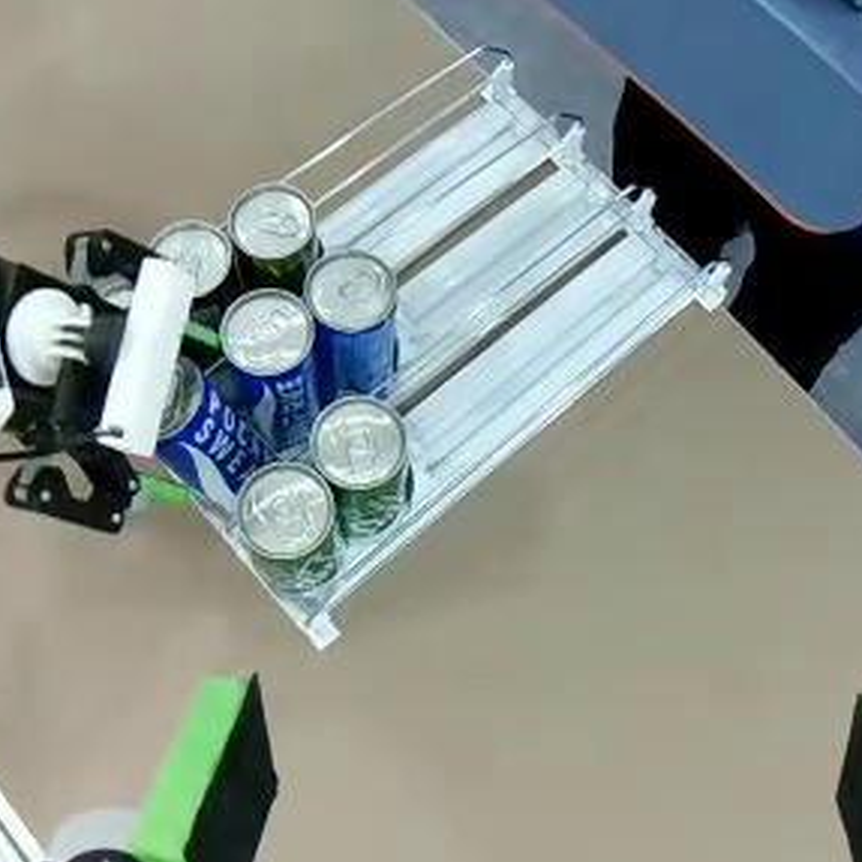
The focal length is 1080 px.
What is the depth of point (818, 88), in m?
0.44
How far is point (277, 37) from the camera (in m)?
0.81
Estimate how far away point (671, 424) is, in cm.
73.5
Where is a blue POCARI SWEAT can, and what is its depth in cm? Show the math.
Position in the image: (271, 379)
Endpoints: (223, 370), (316, 370)
Size in the image = 316 - 223 = 93 px
Actual size ≈ 5.2 cm
Distance = focal length * actual size / size in the image = 1080 * 5.2 / 93 = 60.4 cm
